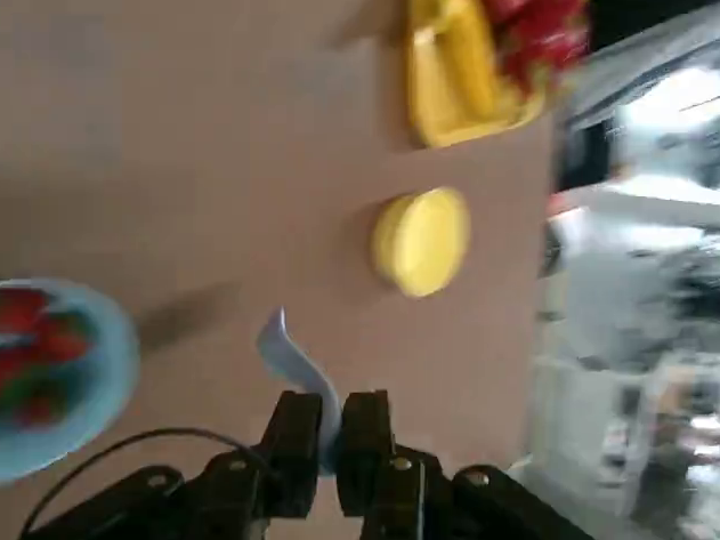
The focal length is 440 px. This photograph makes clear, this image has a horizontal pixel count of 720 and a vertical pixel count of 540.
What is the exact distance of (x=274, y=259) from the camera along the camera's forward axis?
40.5 cm

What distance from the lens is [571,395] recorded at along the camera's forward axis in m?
2.566

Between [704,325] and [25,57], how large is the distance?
5.161 meters

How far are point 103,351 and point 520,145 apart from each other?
0.616m

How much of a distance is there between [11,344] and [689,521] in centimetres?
350.9

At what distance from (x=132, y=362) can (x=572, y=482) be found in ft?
9.610

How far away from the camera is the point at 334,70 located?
40.4 cm

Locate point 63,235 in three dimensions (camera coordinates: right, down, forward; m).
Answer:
(-0.192, -0.022, 0.285)

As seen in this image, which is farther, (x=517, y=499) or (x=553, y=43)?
(x=553, y=43)

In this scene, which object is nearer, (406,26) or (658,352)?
(406,26)

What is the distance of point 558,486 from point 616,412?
607mm

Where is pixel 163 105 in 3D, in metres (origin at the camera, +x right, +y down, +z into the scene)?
(-0.138, -0.115, 0.309)

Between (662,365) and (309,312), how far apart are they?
2585 mm

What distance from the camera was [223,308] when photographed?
1.244 feet

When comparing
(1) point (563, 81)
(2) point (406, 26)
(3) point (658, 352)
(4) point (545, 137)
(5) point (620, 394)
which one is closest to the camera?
(2) point (406, 26)

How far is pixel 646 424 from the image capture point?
2.329 meters

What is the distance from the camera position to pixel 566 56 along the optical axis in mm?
485

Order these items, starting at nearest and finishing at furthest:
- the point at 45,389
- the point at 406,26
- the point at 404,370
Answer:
the point at 45,389 < the point at 406,26 < the point at 404,370

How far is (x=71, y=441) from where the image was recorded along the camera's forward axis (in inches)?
10.73

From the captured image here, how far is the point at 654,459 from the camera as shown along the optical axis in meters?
2.526

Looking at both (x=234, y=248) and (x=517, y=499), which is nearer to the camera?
(x=517, y=499)

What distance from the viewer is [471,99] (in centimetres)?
52.1

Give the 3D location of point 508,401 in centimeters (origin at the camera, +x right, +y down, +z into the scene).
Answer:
(29.6, 26.2, 87.3)
